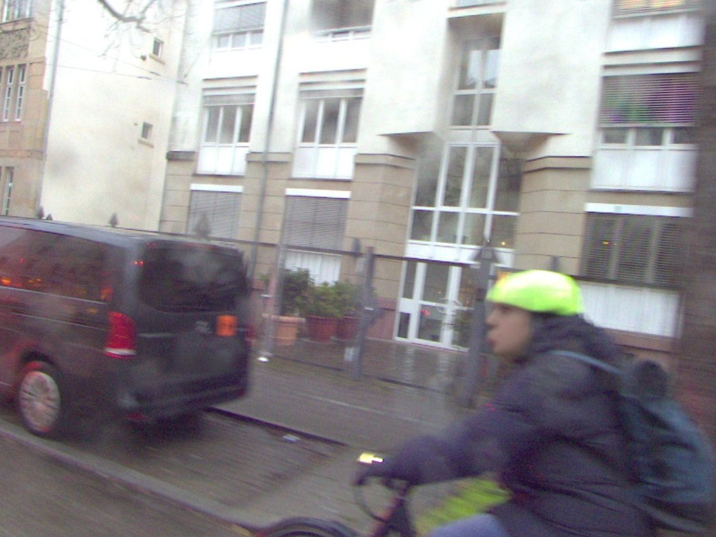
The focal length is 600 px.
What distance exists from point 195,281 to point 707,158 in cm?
404

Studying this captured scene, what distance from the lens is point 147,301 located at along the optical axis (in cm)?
504

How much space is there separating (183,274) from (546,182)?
1077 cm

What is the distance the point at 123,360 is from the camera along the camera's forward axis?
192 inches

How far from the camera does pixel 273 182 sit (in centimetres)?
1776

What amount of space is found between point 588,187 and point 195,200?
1181 centimetres

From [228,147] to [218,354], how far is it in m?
14.3

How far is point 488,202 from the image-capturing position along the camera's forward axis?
15.2 meters

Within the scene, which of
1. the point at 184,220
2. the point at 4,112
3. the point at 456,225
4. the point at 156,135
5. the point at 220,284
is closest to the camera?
the point at 220,284

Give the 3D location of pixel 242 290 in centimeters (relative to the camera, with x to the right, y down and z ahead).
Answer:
(-113, 21, 586)

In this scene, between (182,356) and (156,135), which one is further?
(156,135)

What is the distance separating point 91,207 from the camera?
25.9m

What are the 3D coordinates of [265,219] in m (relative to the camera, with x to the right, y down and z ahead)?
(-2.75, -1.37, 17.82)

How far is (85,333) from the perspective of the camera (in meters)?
4.89

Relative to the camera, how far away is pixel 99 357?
4945mm

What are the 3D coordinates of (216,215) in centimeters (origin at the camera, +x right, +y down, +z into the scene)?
(-444, -160, 1880)

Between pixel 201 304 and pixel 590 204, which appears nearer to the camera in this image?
pixel 201 304

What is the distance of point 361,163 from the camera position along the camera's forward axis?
53.7 ft

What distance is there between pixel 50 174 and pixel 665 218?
22.1 metres

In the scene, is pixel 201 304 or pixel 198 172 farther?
pixel 198 172

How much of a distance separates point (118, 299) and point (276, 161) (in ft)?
43.8

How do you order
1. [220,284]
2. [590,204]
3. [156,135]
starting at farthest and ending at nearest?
[156,135]
[590,204]
[220,284]

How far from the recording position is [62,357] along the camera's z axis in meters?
5.09
